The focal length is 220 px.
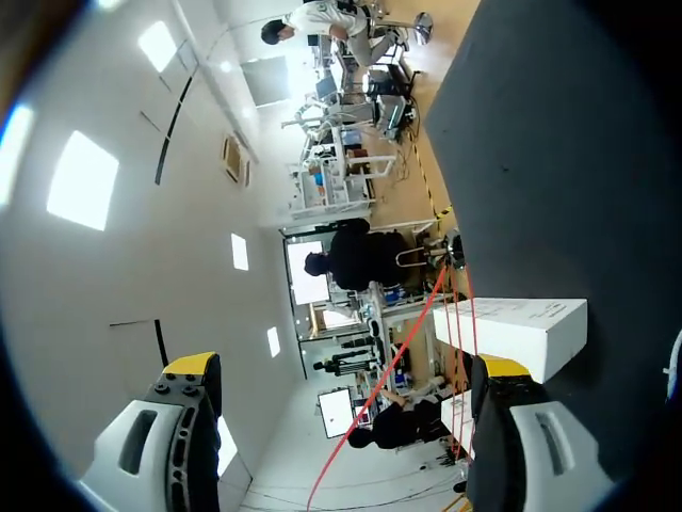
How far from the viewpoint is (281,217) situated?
4797mm

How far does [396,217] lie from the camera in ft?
10.733

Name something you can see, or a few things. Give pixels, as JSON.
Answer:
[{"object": "tape", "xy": [423, 306]}]

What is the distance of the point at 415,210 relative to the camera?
254.3 centimetres

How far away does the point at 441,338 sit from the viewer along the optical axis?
386mm

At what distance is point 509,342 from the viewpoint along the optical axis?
0.195m

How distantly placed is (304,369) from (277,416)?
7.632ft

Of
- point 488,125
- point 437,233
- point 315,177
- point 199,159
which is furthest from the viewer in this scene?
point 315,177

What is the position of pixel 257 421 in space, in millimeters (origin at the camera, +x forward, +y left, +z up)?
(2674, 1412, -2541)

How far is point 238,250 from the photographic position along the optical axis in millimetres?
3526

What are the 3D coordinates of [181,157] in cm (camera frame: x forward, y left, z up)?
(188.5, 192.3, 120.8)

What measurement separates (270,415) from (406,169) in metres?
4.565

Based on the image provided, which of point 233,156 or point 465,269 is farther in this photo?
point 233,156

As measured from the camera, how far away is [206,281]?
2.381m

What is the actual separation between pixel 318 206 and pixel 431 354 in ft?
11.552

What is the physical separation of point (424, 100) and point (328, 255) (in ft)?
5.677

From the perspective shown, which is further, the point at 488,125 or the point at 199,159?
the point at 199,159

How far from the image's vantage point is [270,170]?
4.792 m
